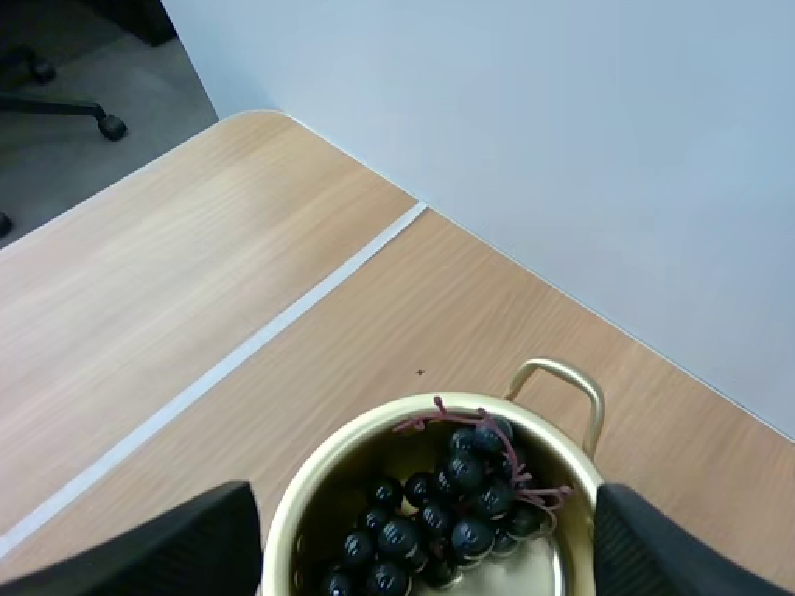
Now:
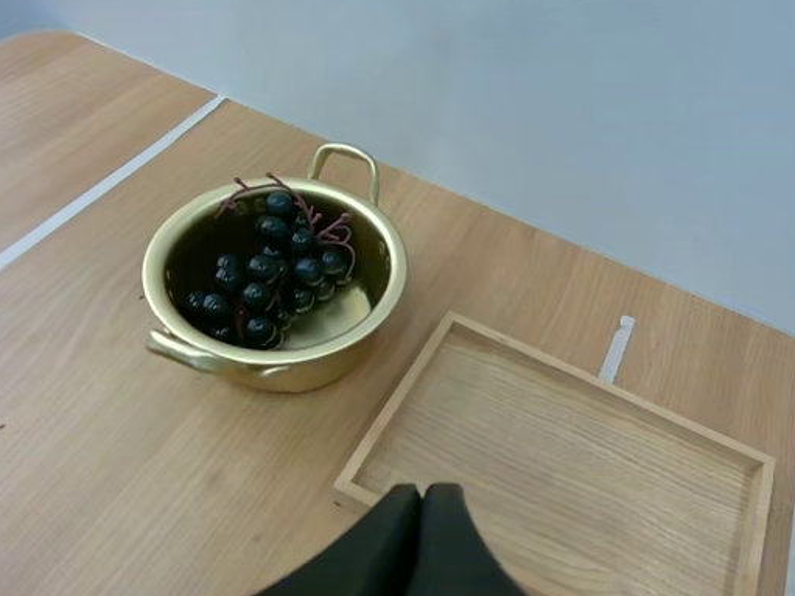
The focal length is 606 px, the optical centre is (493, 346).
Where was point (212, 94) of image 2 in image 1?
[413, 199]
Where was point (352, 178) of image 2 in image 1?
[565, 342]
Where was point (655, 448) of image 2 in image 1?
out of view
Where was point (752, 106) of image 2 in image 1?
out of view
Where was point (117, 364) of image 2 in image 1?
out of view
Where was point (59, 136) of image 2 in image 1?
[243, 251]
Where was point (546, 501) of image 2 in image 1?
out of view
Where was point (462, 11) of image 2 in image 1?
[783, 187]
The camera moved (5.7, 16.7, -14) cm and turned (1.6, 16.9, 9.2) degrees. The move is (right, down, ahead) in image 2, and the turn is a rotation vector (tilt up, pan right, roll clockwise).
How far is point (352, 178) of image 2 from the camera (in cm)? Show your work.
Same point in image 1: (565, 342)
Lens distortion: small
With the camera's turn undone = (565, 342) rotated by (-1.6, -16.9, -9.2) degrees = (385, 362)
Parallax in y = 362 - 178 = 184 px
Pixels from centre = 362 - 346 = 16 px
Depth = (focal length · move down - pixels from centre · move ahead) / parallax = (606 · 16.7 - 16 · (-14)) / 184 = (10120.2 - (-224)) / 184 = 10344.2 / 184 = 56.2 cm
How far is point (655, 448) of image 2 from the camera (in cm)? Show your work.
Same point in image 1: out of view, so can't triangulate
Depth by eye ≈ 43.1 cm
